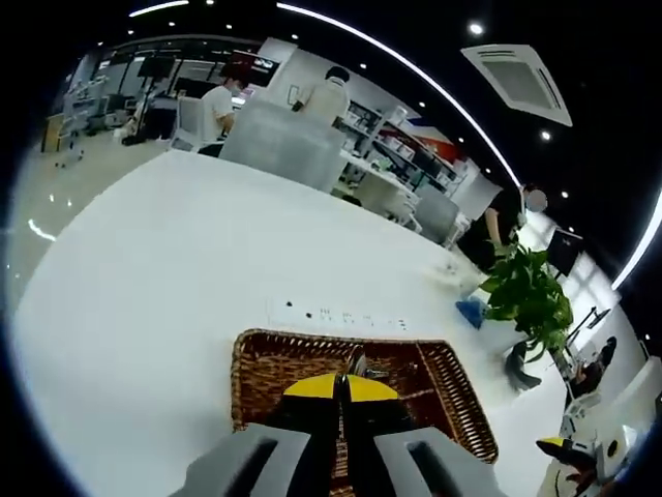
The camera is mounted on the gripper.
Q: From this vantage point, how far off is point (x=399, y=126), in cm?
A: 385.1
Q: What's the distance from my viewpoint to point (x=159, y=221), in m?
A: 0.283
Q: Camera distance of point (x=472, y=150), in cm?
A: 429.0
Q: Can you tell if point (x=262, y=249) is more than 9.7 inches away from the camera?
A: Yes.
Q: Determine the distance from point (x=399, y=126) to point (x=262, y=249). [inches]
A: 188.7
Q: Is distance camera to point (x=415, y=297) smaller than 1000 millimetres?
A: Yes.
